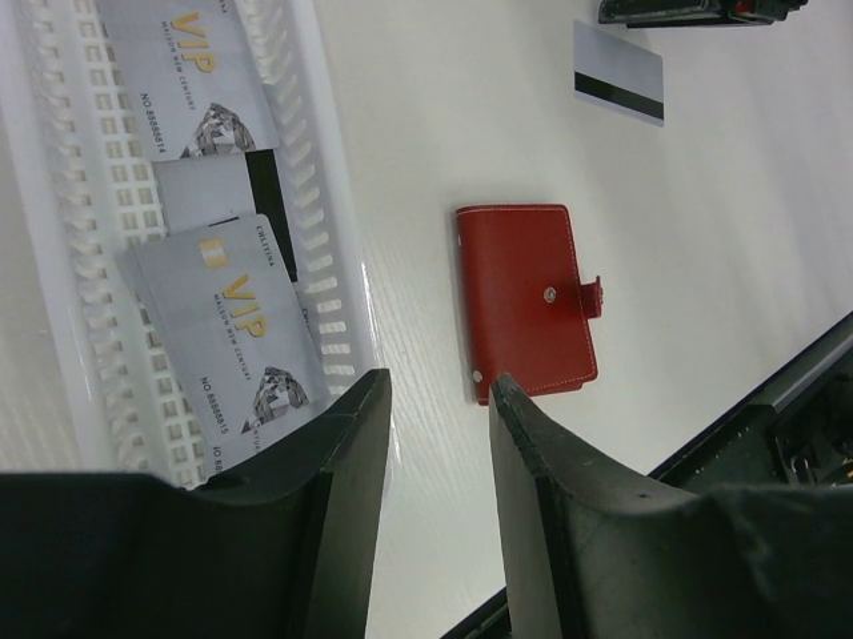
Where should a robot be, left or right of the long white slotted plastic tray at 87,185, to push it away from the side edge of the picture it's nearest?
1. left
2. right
1
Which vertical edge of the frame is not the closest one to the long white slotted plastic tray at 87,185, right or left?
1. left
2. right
2
